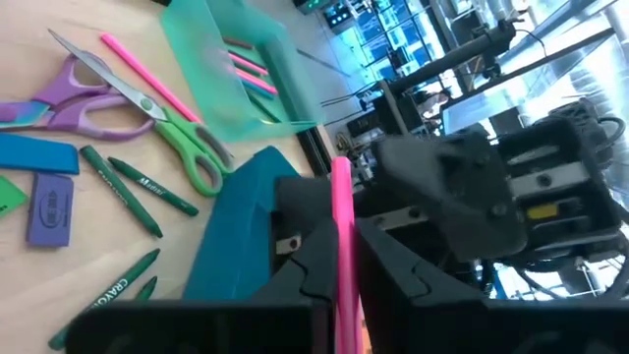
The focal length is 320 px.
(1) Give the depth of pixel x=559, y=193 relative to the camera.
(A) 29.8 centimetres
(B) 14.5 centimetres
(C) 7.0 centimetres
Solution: B
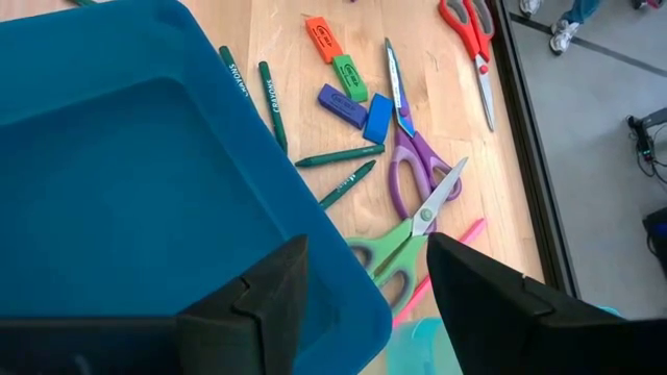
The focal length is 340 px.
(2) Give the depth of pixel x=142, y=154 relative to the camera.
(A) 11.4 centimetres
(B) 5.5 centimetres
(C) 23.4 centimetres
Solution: C
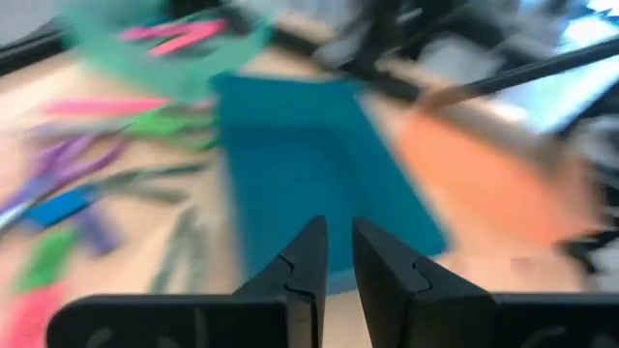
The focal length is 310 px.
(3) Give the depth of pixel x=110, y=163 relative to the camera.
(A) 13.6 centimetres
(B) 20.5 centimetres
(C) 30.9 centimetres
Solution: C
